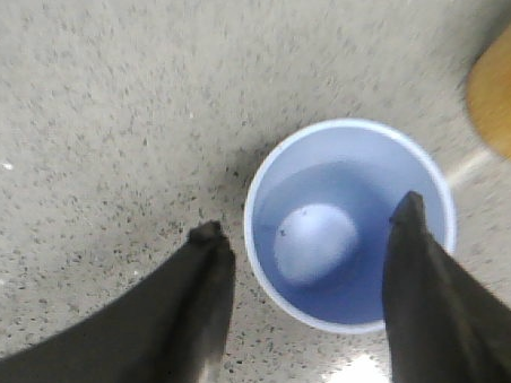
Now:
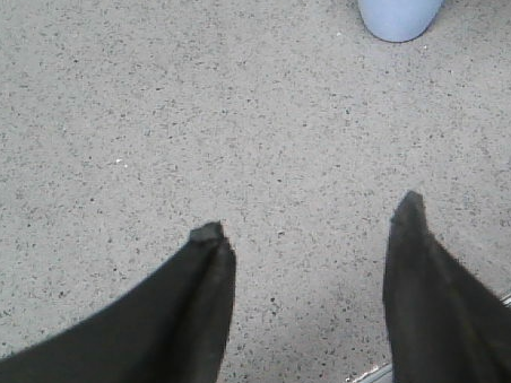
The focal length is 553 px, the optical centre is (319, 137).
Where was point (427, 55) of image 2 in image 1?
hidden
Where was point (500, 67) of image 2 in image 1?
hidden
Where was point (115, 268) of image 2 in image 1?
out of view
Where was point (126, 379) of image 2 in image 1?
on the gripper
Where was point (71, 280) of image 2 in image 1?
out of view
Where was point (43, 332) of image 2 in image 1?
out of view
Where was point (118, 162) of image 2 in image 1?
out of view
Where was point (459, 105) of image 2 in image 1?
out of view
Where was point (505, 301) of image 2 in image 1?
out of view
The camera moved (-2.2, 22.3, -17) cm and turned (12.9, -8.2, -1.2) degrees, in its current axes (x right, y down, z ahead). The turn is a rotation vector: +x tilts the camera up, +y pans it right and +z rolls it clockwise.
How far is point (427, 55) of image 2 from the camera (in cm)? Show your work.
Match in image 1: hidden, so can't triangulate
Depth by eye ≈ 42.7 cm
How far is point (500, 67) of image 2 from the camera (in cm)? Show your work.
Match in image 1: hidden, so can't triangulate
Depth by eye ≈ 42.1 cm
